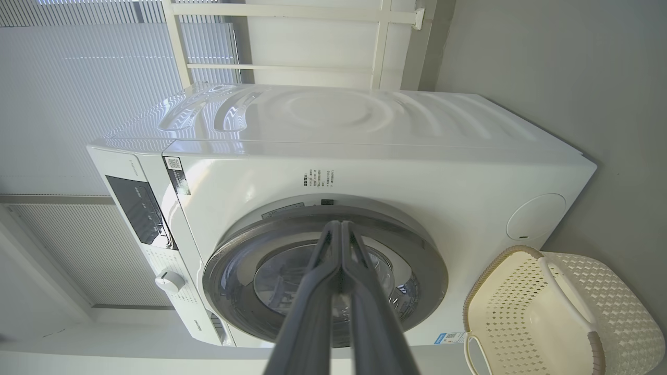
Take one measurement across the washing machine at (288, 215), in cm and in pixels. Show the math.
True span ≈ 72.9 cm
Edge pixels: (123, 214), (560, 219)
Span in pixels = √((560 − 123)² + (219 − 214)²) = 437 px
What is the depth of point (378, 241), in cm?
38.7
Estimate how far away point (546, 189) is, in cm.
38.3
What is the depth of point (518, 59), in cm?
54.1
